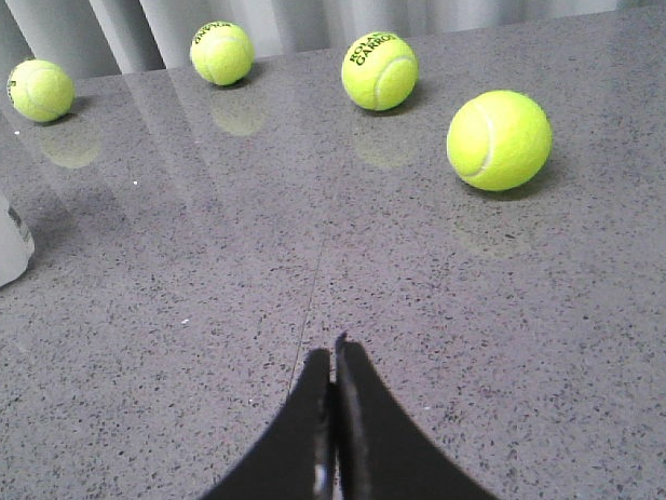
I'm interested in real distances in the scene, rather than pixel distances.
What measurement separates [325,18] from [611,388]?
1.765 feet

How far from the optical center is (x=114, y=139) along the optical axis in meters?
0.546

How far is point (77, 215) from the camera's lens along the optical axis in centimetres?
44.9

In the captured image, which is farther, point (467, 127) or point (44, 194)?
point (44, 194)

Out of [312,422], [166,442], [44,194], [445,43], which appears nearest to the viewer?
[312,422]

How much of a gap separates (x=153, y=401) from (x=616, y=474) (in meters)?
0.225

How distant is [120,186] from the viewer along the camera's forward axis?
1.554ft

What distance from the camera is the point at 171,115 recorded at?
1.870 feet

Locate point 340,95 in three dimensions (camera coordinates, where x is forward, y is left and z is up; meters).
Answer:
(0.533, -0.008, 0.155)

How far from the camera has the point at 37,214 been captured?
462mm

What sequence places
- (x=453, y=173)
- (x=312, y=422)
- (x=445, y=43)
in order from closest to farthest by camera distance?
(x=312, y=422), (x=453, y=173), (x=445, y=43)

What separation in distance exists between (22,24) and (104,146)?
0.280 m

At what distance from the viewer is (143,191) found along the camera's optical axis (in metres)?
0.460

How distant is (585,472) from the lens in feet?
0.744

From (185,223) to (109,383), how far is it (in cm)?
14.5

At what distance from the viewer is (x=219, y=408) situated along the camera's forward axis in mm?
281

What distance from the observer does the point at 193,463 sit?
10.26 inches

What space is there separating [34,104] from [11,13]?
22.2cm

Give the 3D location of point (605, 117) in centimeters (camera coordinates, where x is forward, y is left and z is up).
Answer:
(41.9, -21.2, 10.4)

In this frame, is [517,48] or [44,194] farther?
[517,48]

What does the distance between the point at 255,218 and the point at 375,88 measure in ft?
0.523

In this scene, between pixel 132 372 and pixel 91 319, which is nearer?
pixel 132 372

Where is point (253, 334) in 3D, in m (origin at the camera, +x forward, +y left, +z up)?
(0.315, 0.047, -0.050)
